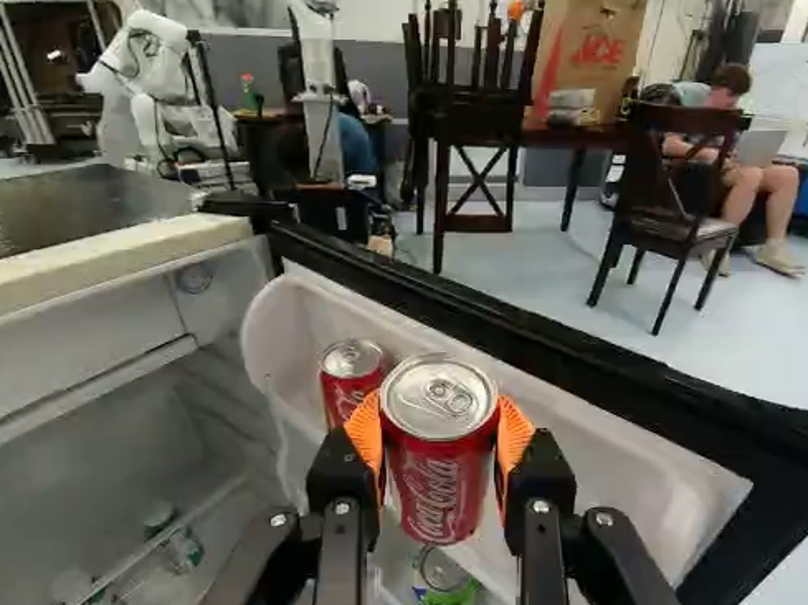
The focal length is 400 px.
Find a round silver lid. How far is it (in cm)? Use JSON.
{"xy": [460, 404], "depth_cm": 18.2}
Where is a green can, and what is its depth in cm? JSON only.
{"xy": [442, 585], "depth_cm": 36.0}
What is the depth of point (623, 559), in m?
0.11
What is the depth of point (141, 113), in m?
1.93
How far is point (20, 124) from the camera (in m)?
4.11
